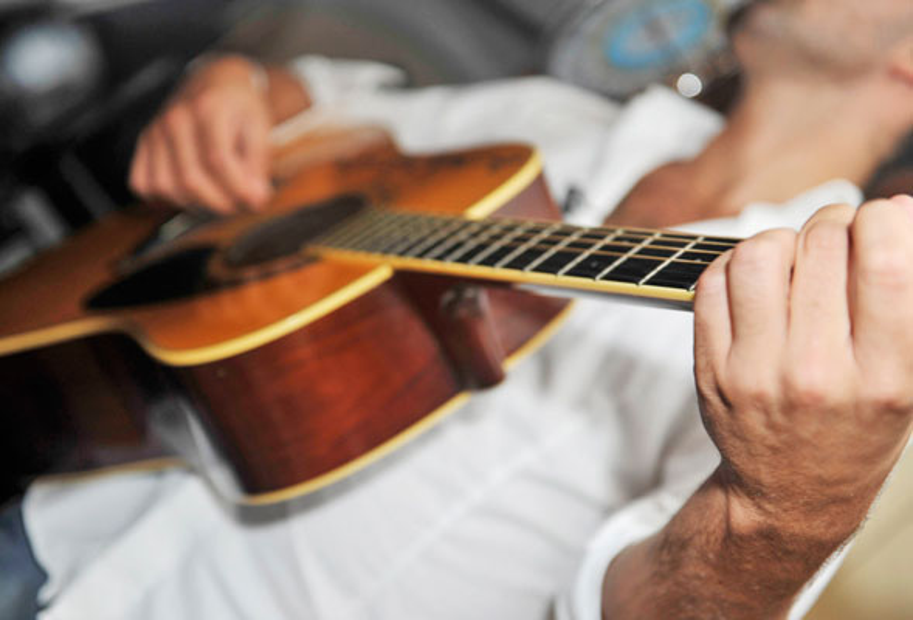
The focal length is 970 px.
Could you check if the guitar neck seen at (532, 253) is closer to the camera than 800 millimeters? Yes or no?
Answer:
yes
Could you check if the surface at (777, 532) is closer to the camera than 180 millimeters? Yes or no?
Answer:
no
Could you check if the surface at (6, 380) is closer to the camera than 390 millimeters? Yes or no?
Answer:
no
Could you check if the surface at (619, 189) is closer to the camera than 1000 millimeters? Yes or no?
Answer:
yes
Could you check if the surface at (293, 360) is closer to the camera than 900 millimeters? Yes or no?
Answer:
yes
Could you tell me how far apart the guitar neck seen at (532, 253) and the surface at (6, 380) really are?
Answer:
17.1 inches
